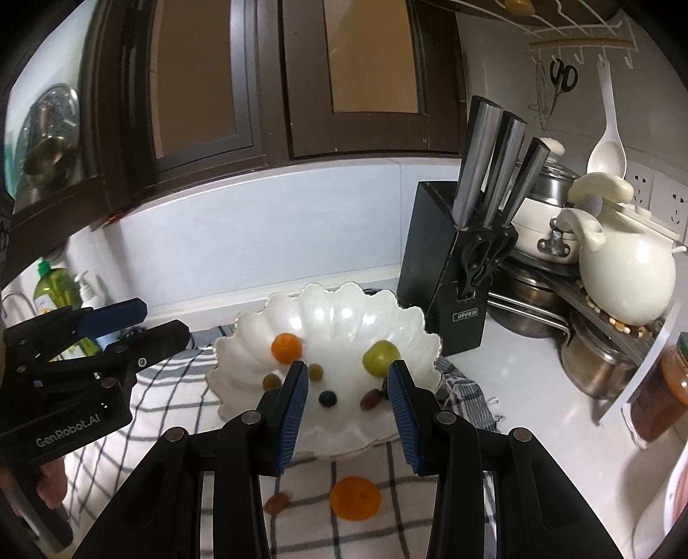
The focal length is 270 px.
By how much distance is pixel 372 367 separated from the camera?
0.318m

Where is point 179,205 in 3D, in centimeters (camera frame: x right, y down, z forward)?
(-27.3, -14.7, 34.7)

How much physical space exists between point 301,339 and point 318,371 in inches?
3.22

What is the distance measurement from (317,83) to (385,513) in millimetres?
600

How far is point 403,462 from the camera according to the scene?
0.236m

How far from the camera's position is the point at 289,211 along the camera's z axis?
0.399 meters

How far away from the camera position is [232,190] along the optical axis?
1.181 ft

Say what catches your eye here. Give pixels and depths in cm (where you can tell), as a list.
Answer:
- black knife block [447, 275]: 30.0 cm
- green plum [381, 353]: 31.5 cm
- cream kettle [623, 275]
- reddish grape [275, 503]: 19.3 cm
- white scalloped dish [336, 305]: 41.6 cm

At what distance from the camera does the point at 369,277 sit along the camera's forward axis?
480 millimetres

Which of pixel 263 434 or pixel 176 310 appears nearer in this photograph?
pixel 263 434

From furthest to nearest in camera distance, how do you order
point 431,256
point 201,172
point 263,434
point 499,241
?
point 201,172 > point 431,256 > point 499,241 > point 263,434

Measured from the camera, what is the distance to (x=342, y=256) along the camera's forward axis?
0.461 meters

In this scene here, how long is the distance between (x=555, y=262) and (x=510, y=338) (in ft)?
0.487

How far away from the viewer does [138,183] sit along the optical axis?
1.255 ft

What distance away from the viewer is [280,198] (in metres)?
0.385

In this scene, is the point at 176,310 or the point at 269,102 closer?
the point at 269,102

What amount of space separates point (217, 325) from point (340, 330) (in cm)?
23.4

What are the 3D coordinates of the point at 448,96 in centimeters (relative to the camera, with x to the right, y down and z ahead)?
(20.0, -39.7, 38.9)
